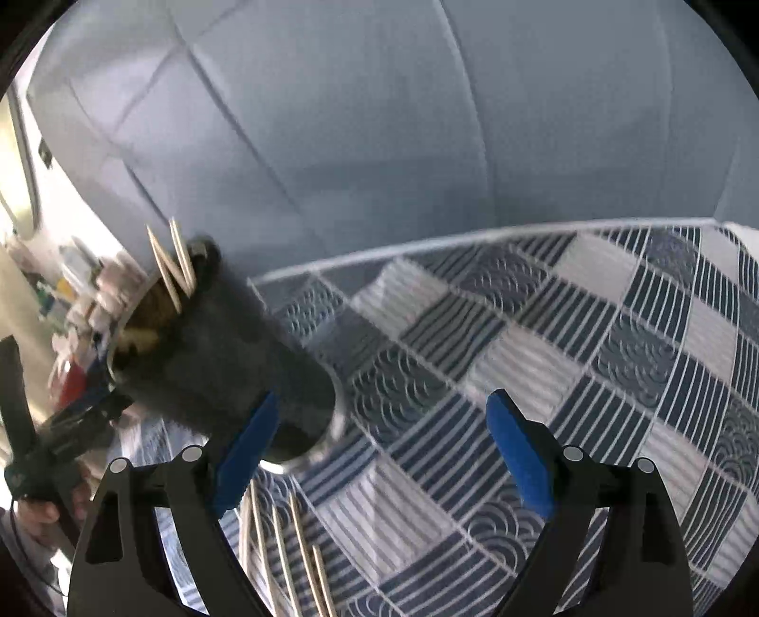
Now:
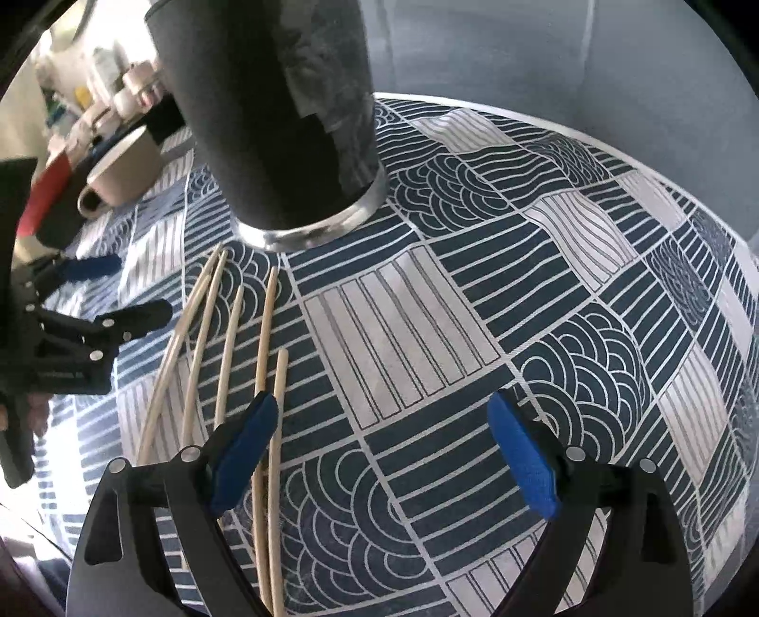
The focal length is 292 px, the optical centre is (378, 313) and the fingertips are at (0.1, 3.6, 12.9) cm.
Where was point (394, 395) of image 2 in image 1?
[388, 562]
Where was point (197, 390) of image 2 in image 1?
[271, 572]
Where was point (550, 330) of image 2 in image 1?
[490, 495]
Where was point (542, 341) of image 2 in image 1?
[485, 505]
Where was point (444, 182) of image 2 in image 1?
[390, 381]
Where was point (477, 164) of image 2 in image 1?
[415, 341]
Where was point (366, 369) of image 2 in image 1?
[368, 550]
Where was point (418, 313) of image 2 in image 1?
[391, 511]
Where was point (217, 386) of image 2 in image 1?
[282, 569]
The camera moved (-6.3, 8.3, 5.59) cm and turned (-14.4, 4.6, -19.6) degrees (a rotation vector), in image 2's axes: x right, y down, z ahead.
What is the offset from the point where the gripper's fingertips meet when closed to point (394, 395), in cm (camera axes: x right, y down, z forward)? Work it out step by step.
Same point in image 1: (388, 562)
Lens distortion: too large to triangulate
Depth ≈ 12.2 cm
Right of the camera = (x - centre x) · depth / focal length = (394 - 378) · 12.2 / 292 = 0.7 cm
Down from the camera = (y - centre y) · depth / focal length = (395 - 313) · 12.2 / 292 = 3.4 cm
Offset = (right, down, depth) - fingertips = (0.7, 3.4, 12.2) - (0.1, 3.6, 12.9) = (0.6, -0.2, -0.7) cm
If I closed now, would that point be between the fingertips? yes
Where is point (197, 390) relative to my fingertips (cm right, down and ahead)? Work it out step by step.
Same point in image 1: (271, 572)
Lens distortion: too large to triangulate
Depth ≈ 12.9 cm
Right of the camera ≈ -9.6 cm
Down from the camera ≈ 4.1 cm
Offset = (right, down, depth) - fingertips = (-9.6, 4.1, 12.9) - (0.1, 3.6, 12.9) = (-9.7, 0.5, 0.0) cm
If I closed now, would that point be between the fingertips? no
